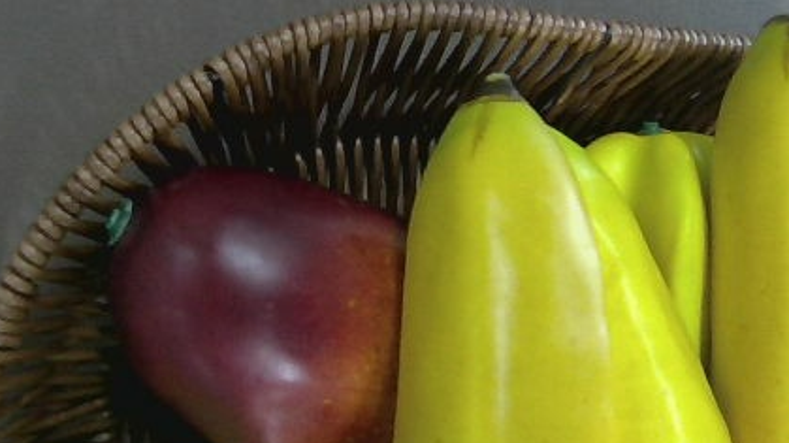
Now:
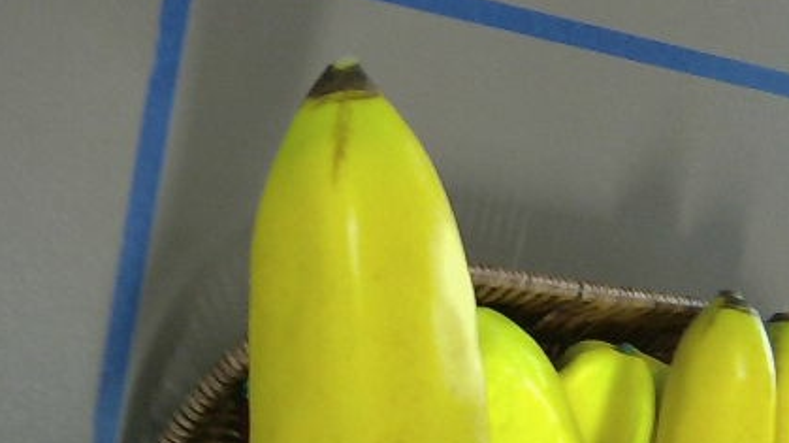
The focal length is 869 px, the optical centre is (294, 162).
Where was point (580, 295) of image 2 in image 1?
[608, 39]
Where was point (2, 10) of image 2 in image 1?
out of view
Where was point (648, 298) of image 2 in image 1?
[707, 40]
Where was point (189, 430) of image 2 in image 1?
[39, 303]
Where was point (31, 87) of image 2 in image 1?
out of view
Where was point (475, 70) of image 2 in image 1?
out of view
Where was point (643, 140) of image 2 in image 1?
out of view
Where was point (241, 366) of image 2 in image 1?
[109, 187]
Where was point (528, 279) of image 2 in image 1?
[533, 19]
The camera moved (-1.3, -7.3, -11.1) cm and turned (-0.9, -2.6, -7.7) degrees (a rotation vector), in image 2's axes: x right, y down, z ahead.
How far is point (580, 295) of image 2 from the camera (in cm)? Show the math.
Match in image 1: (608, 39)
Lens distortion: small
Without the rotation = (608, 39) rotated by (0.9, 2.6, 7.7) degrees = (669, 70)
Disparity in y = 70 - 295 = -225 px
Pixels from centre = 70 - 162 = -92 px
Depth = (focal length × move down - pixels from centre × move ahead) / disparity = (869 × (-7.3) - (-92) × (-11.1)) / (-225) = (-6343.7 - 1021.2) / (-225) = -7364.9 / (-225) = 32.7 cm
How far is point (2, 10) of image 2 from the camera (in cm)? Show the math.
Match in image 1: out of view, so can't triangulate
Depth ≈ 29.6 cm
